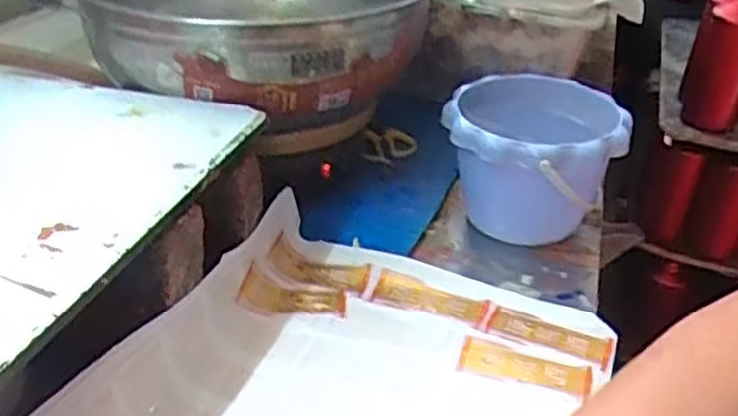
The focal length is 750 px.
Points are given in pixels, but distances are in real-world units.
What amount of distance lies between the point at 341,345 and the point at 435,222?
7.82 inches

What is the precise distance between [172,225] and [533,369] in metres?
0.272

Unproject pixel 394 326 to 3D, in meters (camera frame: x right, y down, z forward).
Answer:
(0.019, 0.091, 0.576)

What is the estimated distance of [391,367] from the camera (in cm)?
54.0

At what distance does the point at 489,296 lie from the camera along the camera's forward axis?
2.016 ft

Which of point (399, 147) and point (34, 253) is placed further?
point (399, 147)

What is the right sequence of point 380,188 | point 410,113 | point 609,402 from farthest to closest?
point 410,113, point 380,188, point 609,402

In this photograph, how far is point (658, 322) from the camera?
1438 mm

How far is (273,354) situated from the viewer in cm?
55.0

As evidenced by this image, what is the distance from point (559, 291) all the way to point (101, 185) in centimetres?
36.9

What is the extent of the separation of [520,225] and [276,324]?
23.7 cm

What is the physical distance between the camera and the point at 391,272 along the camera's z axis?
2.049 ft

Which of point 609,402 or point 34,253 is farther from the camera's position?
point 34,253

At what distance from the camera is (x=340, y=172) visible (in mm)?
733

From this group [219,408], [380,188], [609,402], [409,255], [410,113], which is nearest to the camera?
[609,402]

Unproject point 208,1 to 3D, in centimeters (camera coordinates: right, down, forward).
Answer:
(-16.7, -21.5, 78.5)

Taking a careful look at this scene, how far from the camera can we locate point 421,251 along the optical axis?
670 mm

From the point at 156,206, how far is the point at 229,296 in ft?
0.425

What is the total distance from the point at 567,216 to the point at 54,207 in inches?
15.96

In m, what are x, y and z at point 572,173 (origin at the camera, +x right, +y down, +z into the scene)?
(0.172, -0.029, 0.638)

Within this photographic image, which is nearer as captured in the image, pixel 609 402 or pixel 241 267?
pixel 609 402

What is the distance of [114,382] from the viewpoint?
0.459m

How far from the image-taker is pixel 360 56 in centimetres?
58.6
